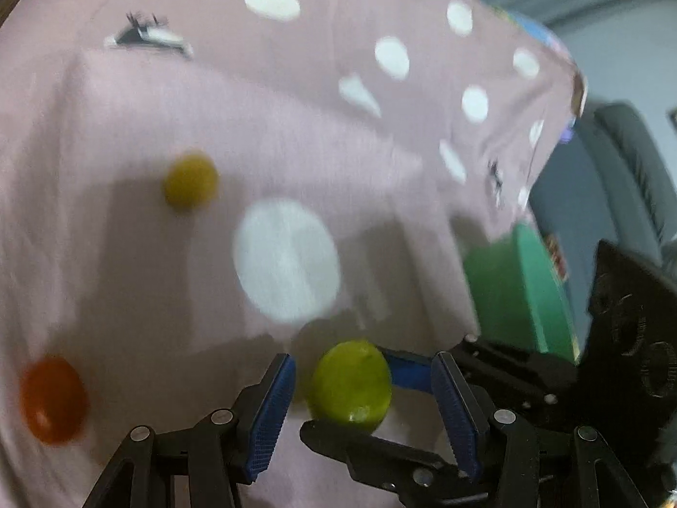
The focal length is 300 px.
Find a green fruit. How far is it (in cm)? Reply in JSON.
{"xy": [350, 388], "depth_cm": 11.1}
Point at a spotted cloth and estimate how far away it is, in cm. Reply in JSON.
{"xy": [377, 122], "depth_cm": 21.6}
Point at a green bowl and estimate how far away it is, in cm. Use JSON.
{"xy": [522, 308], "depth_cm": 19.6}
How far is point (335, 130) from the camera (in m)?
0.180
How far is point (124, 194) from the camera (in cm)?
9.6
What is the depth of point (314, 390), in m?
0.113
